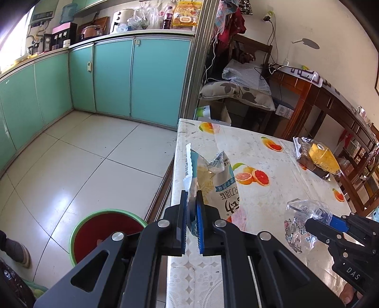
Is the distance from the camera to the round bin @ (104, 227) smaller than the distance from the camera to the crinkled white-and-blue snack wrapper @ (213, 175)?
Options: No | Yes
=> No
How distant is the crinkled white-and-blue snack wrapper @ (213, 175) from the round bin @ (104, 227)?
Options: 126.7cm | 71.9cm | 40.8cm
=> 40.8cm
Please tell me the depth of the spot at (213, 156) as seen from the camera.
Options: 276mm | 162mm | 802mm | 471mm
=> 276mm
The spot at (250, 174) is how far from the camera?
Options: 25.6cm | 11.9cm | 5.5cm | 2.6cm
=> 25.6cm
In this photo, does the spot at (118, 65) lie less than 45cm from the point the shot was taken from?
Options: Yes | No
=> No
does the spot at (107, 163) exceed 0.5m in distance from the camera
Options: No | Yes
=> Yes
